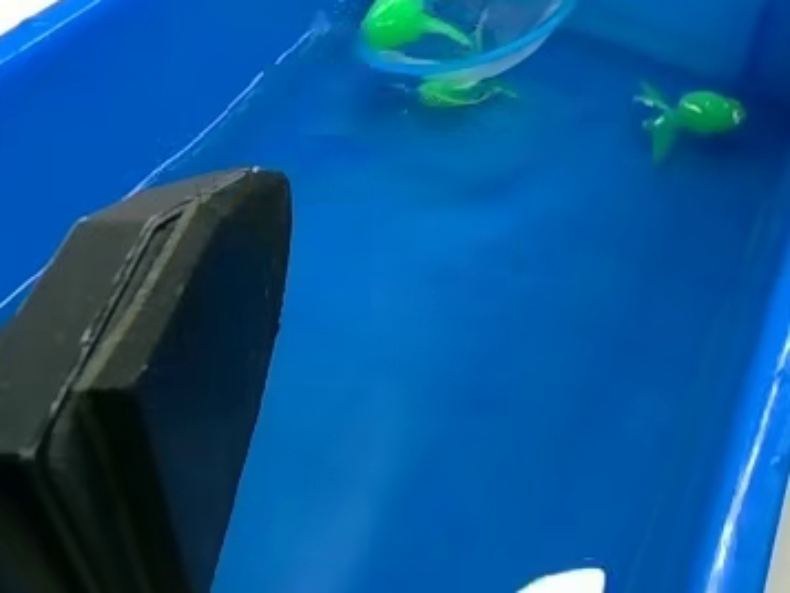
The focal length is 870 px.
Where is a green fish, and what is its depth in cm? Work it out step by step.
Pixel: (700, 113)
Endpoints: (645, 125), (732, 99)
Size in pixels = sqrt((732 - 645)^2 + (125 - 99)^2) = 91 px
Real size ≈ 3.0 cm
Distance = focal length * real size / size in pixels = 870 * 3.0 / 91 = 28.7 cm
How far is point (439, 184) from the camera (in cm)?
26.0
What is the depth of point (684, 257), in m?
0.247
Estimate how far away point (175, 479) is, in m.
0.063
